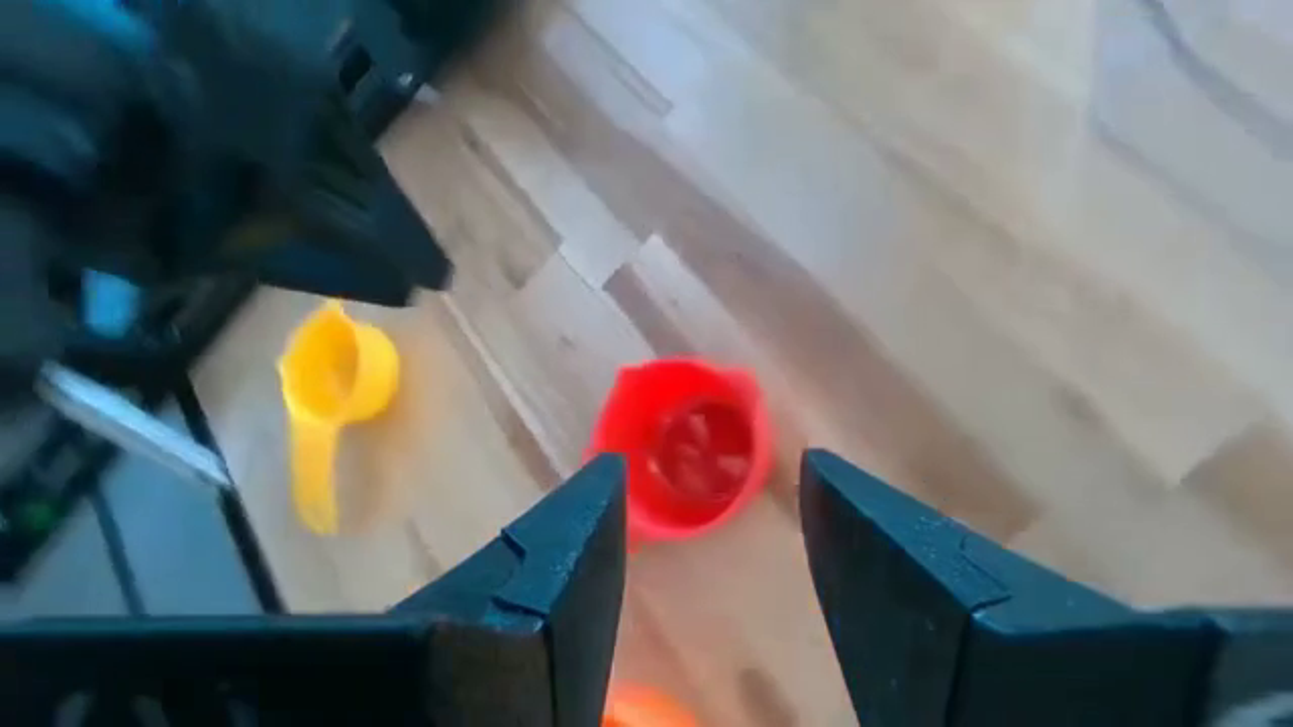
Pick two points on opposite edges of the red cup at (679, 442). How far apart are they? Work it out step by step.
True size ≈ 8.8 cm
Edge pixels: (659, 359), (702, 532)
Size in pixels = √((702 − 659)² + (532 − 359)²) = 178 px
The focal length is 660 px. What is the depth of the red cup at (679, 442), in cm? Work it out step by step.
Depth = focal length × true size / size in pixels = 660 × 8.8 / 178 = 32.6 cm
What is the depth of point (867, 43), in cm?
33.4
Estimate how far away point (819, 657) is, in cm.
30.2
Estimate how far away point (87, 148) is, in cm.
14.3
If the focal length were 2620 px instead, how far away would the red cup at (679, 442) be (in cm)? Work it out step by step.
Depth = focal length × true size / size in pixels = 2620 × 8.8 / 178 = 129.5 cm
